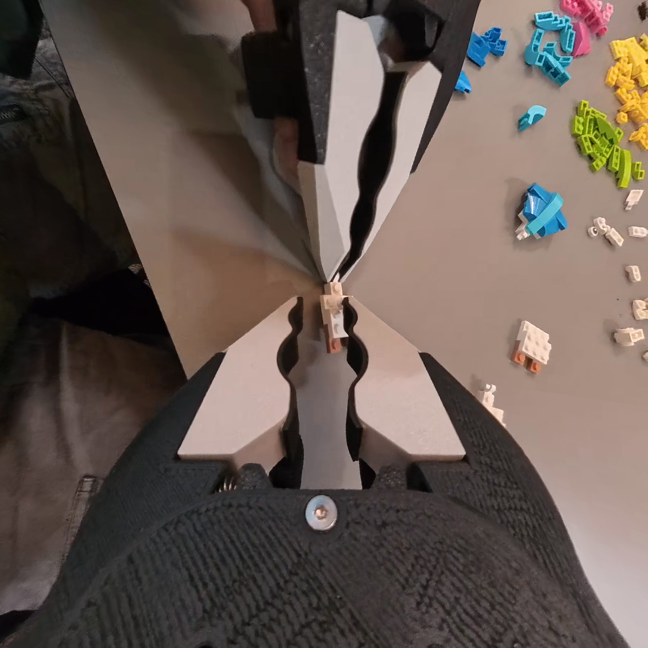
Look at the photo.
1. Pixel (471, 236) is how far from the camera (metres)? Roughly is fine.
0.20 metres
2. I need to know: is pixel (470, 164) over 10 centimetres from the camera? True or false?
True
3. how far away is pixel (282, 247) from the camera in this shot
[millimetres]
157 millimetres
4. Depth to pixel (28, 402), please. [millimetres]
197 millimetres
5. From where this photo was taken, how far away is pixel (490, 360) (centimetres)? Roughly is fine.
19 centimetres
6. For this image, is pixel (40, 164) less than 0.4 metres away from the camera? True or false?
True
